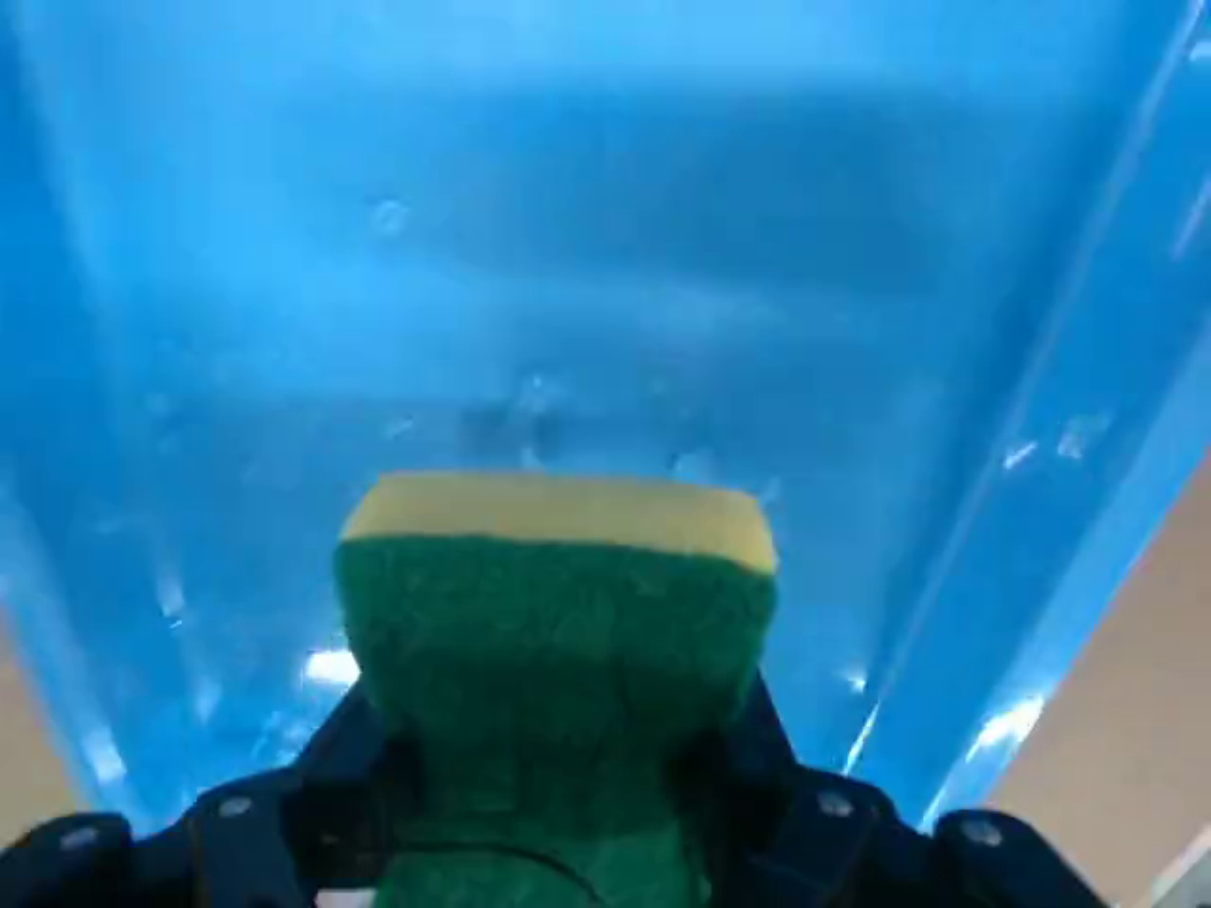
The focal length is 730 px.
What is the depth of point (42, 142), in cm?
14.4
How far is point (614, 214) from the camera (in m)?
0.153
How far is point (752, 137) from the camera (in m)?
0.145
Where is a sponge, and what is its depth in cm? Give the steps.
Position in the image: (553, 632)
Endpoints: (363, 687), (742, 699)
Size in pixels = √((742 − 363)² + (699 − 687)²) = 379 px
Actual size ≈ 5.8 cm
Depth = focal length × actual size ÷ size in pixels = 730 × 5.8 ÷ 379 = 11.2 cm
